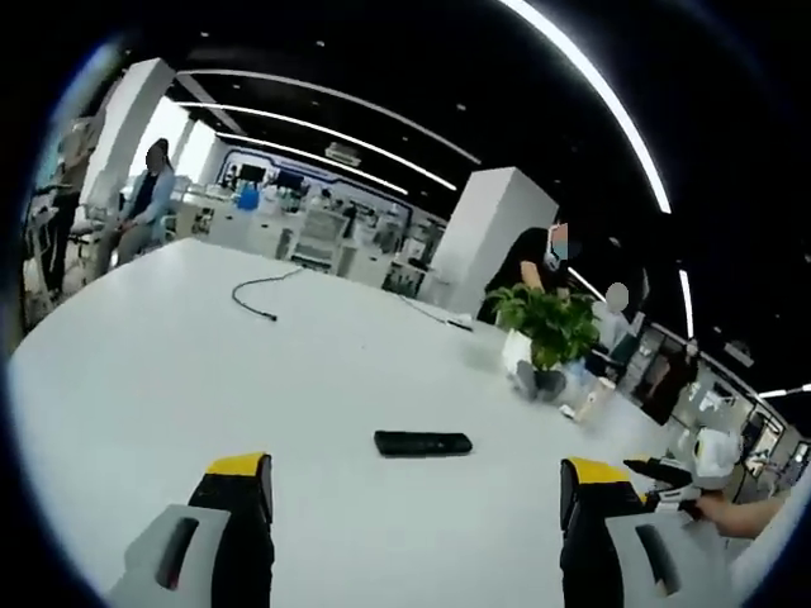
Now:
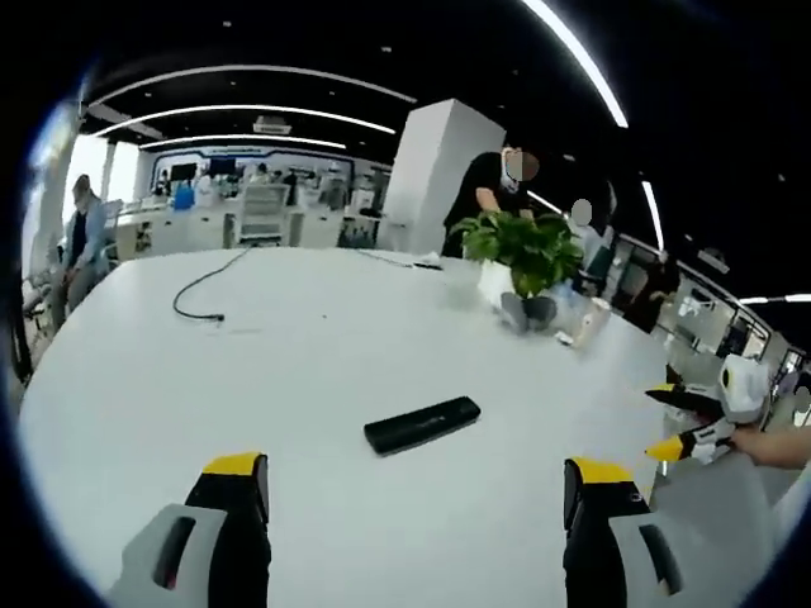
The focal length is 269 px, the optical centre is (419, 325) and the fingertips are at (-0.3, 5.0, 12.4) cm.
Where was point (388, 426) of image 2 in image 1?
[395, 436]
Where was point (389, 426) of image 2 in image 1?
[396, 437]
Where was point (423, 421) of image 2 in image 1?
[425, 442]
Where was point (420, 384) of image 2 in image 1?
[429, 416]
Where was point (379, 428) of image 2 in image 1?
[387, 436]
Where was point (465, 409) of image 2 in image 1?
[460, 443]
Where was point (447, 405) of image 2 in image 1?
[447, 436]
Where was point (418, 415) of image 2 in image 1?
[422, 436]
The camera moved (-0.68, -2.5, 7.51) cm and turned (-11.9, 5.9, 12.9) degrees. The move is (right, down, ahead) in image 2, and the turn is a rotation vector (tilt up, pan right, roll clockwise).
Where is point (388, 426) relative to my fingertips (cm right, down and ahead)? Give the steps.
Same point in image 1: (395, 436)
Lens distortion: too large to triangulate
Depth by eye ≈ 27.4 cm
Right of the camera ≈ -3.4 cm
Down from the camera ≈ 10.8 cm
Offset = (right, down, depth) − fingertips = (-3.4, 10.8, 27.4) − (-0.3, 5.0, 12.4) = (-3.1, 5.8, 15.0) cm
If I closed now, would that point be between the fingertips? no
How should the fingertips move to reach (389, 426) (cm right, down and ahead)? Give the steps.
Same point in image 1: (396, 437)
Lens distortion: too large to triangulate
Depth by eye ≈ 27.4 cm
Right of the camera ≈ -3.2 cm
Down from the camera ≈ 10.8 cm
Offset = (right, down, depth) − fingertips = (-3.2, 10.8, 27.4) − (-0.3, 5.0, 12.4) = (-2.9, 5.8, 15.0) cm
If I closed now, would that point be between the fingertips? no
